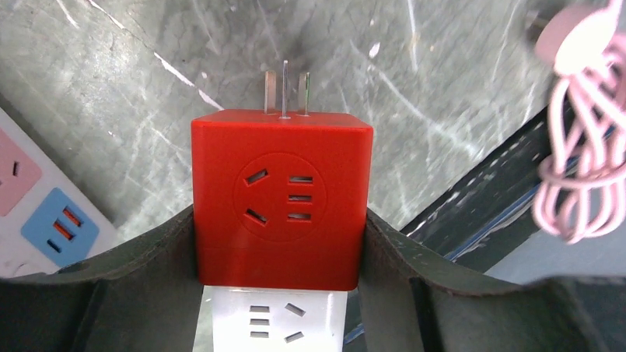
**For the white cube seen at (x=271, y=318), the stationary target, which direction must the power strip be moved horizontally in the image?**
right

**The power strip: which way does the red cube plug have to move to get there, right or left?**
left

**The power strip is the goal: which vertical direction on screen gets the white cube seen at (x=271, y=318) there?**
up

